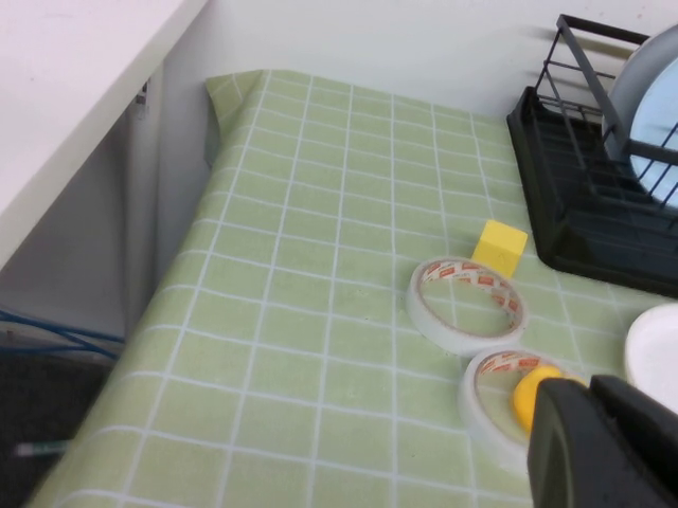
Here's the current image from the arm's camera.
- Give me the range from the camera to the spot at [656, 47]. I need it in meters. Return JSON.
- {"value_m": 0.621}
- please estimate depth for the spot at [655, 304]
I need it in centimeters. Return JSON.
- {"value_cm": 56.1}
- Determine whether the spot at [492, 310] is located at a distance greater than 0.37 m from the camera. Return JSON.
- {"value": true}
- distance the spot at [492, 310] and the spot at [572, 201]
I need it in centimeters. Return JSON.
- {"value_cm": 13.1}
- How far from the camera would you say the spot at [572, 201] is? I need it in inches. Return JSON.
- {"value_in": 21.9}
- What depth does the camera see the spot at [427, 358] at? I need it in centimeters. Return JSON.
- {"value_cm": 45.5}
